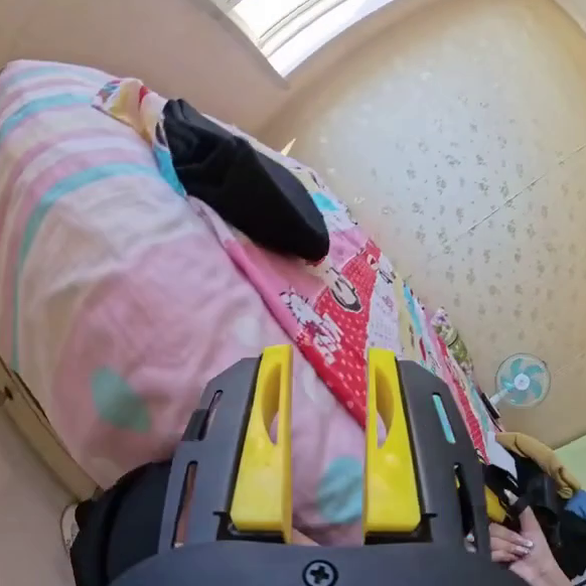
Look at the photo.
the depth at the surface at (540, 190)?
1.42 m

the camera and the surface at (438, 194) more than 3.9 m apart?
no

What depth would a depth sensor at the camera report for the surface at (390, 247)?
1.86 m

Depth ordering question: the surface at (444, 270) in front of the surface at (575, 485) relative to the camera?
no

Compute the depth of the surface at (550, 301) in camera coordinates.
1.52 m

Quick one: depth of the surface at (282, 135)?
1.93 m

